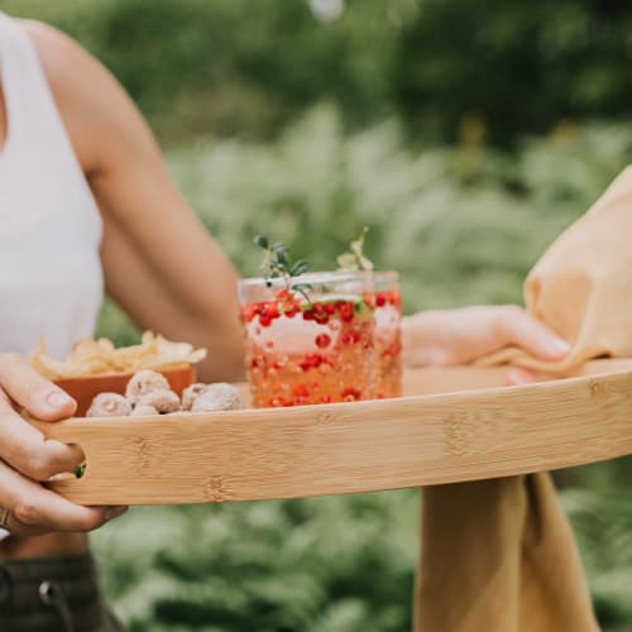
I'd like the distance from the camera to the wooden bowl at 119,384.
46.0 inches.
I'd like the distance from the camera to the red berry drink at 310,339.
46.3 inches.
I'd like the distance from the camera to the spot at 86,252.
55.2 inches.
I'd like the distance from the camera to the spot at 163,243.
58.5 inches.
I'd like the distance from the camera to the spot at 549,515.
50.7 inches.
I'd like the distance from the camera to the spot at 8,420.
41.8 inches.
